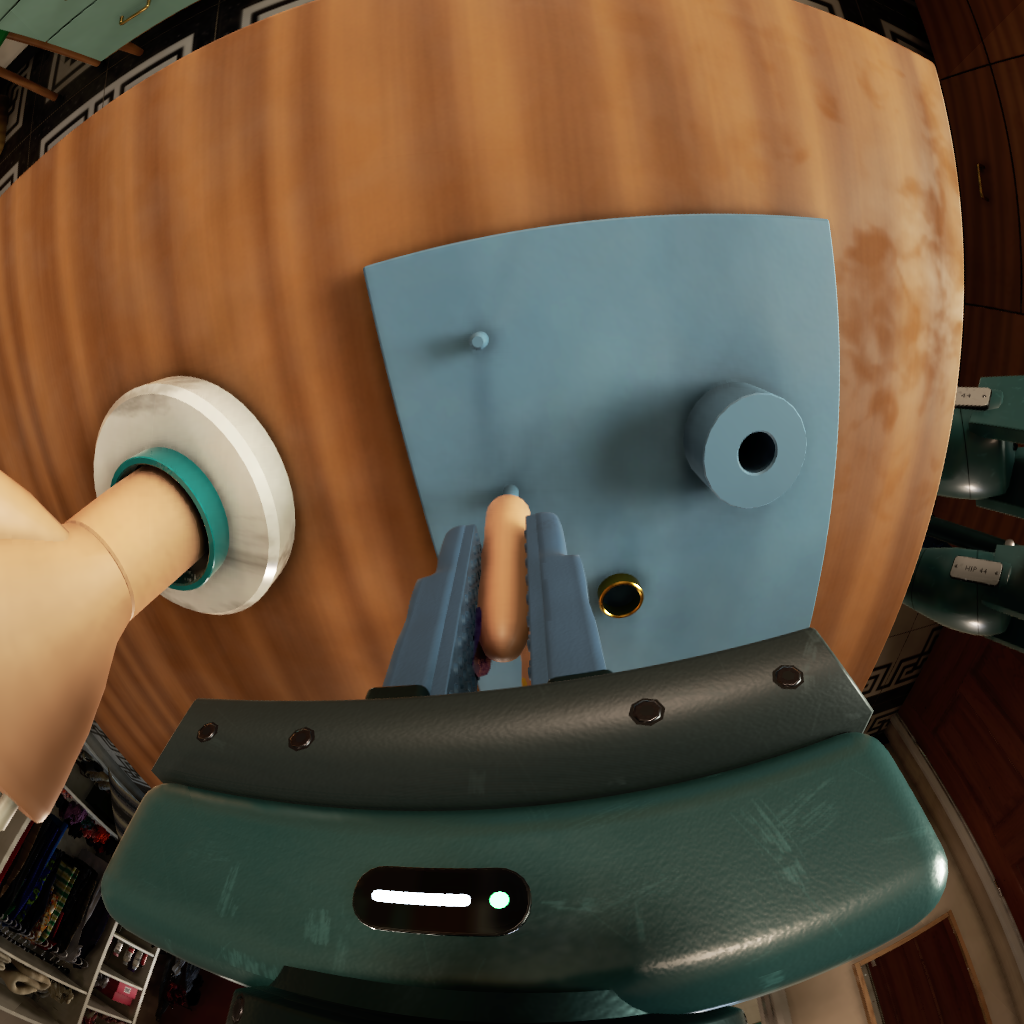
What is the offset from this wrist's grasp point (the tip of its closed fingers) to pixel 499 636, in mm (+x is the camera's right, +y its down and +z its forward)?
(-1, 18, -46)

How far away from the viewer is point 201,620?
249 mm

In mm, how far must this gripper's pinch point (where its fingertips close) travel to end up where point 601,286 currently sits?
104

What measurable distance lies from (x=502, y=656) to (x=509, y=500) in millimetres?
73

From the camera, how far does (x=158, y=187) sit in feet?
0.46

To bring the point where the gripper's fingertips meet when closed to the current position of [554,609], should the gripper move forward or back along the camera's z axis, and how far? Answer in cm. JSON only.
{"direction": "back", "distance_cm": 5.3}

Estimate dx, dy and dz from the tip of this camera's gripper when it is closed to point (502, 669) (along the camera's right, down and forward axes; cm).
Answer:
(-0.3, 7.4, 8.9)

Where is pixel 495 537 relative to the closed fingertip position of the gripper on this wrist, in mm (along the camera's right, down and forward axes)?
(-3, -3, -8)

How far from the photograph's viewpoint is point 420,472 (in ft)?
0.64

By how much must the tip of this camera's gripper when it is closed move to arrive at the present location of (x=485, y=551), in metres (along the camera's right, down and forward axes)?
(-0.006, 0.001, -0.011)

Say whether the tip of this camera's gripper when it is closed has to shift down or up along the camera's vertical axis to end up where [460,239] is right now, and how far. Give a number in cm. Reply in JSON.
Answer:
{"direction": "up", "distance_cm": 11.9}

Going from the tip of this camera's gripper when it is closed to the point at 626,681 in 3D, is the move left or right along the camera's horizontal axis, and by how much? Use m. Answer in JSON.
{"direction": "right", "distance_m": 0.018}

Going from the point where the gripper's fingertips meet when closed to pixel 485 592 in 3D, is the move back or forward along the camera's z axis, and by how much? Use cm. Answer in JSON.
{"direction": "back", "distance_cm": 3.2}

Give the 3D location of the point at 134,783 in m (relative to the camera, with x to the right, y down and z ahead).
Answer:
(-2.578, 1.854, 2.014)

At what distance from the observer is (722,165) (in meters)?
0.14

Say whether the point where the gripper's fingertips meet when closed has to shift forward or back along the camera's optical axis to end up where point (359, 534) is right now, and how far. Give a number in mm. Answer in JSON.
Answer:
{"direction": "forward", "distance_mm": 66}

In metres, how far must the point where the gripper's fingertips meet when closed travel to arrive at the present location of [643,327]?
0.10

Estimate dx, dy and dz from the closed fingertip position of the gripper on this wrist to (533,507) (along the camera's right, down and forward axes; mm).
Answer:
(11, -13, 47)
